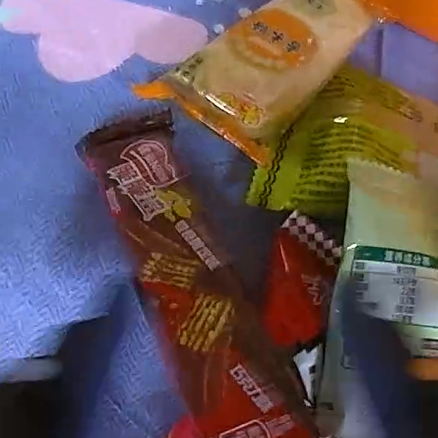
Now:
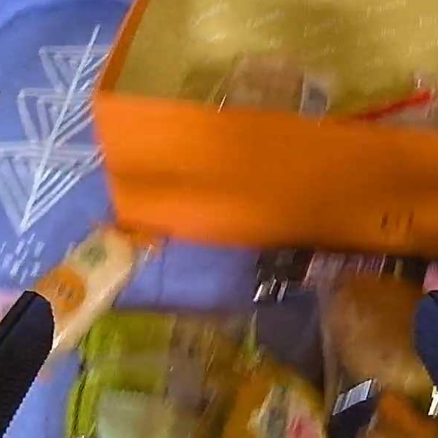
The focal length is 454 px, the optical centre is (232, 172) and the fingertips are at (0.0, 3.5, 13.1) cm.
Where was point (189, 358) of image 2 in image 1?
[435, 143]
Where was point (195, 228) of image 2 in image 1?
[423, 15]
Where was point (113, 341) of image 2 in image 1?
[345, 106]
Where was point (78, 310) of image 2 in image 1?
[305, 61]
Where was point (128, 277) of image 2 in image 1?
[359, 41]
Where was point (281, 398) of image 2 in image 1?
out of view
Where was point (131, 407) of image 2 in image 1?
[388, 184]
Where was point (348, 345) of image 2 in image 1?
out of view
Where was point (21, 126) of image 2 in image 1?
out of view
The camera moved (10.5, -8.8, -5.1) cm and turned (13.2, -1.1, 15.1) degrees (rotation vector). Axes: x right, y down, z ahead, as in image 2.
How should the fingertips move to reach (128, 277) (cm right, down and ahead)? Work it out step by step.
In image 1: (359, 41)
Lens distortion: noticeable, but triangulation still works here
Corrected for the turn = (359, 41) rotated by (-13.2, 1.1, -15.1) degrees = (339, 119)
Shift in x = 339 - 128 = 211 px
Pixels from centre = 339 - 232 = 107 px
Depth = (focal length * move right - pixels from centre * move ahead) / shift = (454 * 10.5 - 107 * (-5.1)) / 211 = (4767 - (-545.7)) / 211 = 5312.7 / 211 = 25.2 cm
Right of the camera ≈ -6.0 cm
Down from the camera ≈ 6.1 cm
Offset = (right, down, depth) - fingertips = (-6.0, 6.1, 25.2) - (0.0, 3.5, 13.1) = (-6.0, 2.6, 12.1) cm
Would closing now pinch that exact spot? no
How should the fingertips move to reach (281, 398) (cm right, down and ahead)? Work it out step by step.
In image 1: out of view, so can't triangulate
Depth by eye ≈ 16.6 cm
Right of the camera ≈ 2.0 cm
Down from the camera ≈ 9.1 cm
Offset = (right, down, depth) - fingertips = (2.0, 9.1, 16.6) - (0.0, 3.5, 13.1) = (2.0, 5.6, 3.5) cm
Would closing now pinch that exact spot? no
